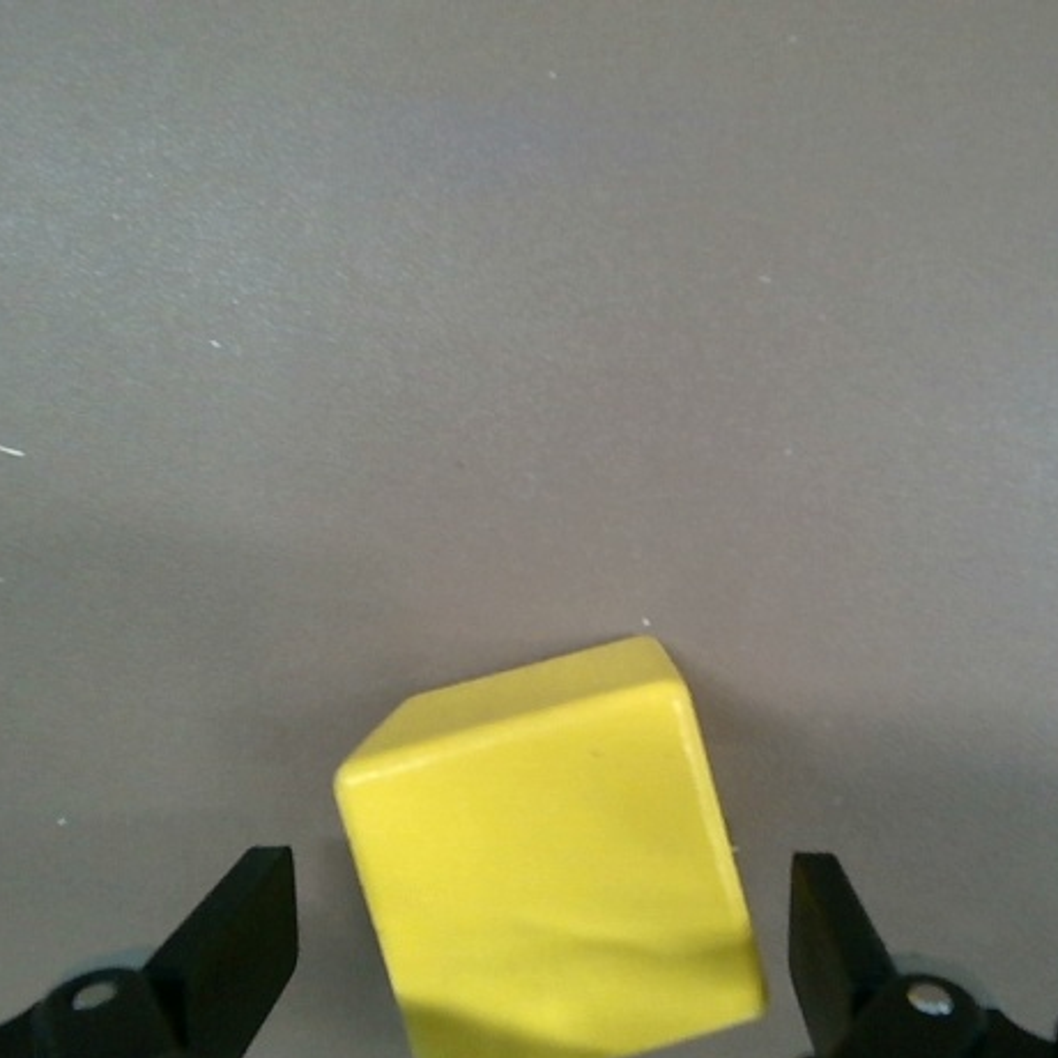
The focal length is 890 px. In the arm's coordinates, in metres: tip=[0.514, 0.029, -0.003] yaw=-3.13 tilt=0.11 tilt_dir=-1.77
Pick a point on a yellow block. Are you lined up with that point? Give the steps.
Yellow block: at (530, 810)
Spot straight below the gripper: (551, 879)
Offset right in the image ≈ -0.001 m
Offset up in the image ≈ 0.026 m
Image right, in the arm's axes = (cos(yaw), sin(yaw)) = (cos(-3.13), sin(-3.13)) = (-1.000, -0.012)
Image up, in the arm's axes = (-sin(yaw), cos(yaw)) = (0.012, -1.000)
Move = offset right × image right + offset up × image up = -0.001 × (-1.000, -0.012) + 0.026 × (0.012, -1.000) = (0.001, -0.026) m
Target = tip + move = (0.514, 0.029) + (0.001, -0.026) = (0.515, 0.003) m
Length of the move = √(0.001² + (-0.026)²) = 0.026 m
Lined up (within 0.02 m)? 0.026 ≥ 0.02, so no
